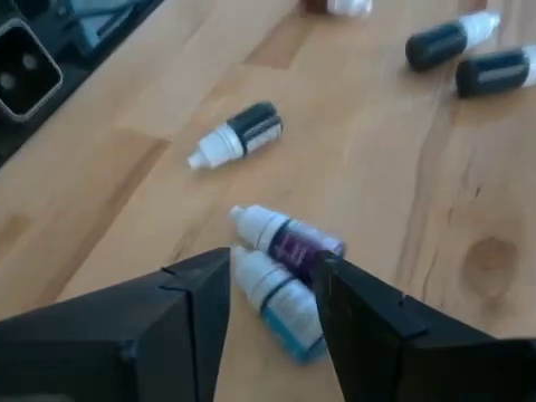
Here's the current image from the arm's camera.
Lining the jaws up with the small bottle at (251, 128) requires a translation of 0.6 centimeters to the left and 2.8 centimeters up.
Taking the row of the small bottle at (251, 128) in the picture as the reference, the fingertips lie below it.
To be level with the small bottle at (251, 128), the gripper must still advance 7.8 centimeters.
